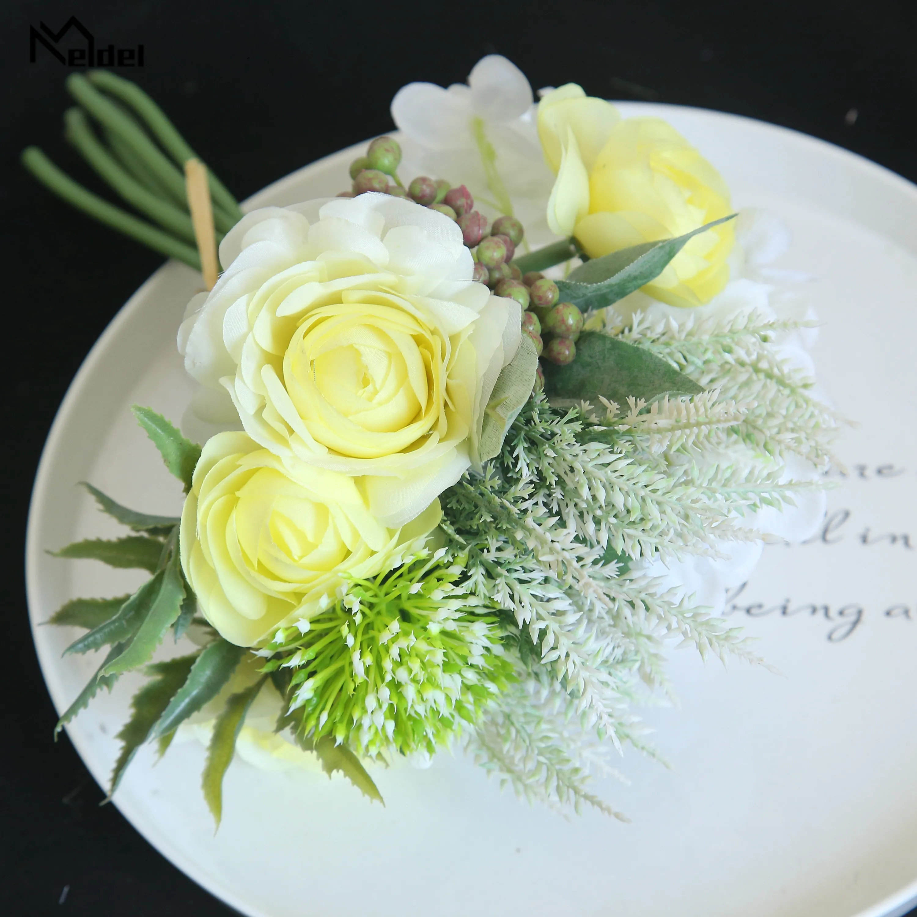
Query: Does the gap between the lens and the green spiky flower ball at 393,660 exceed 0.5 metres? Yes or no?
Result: no
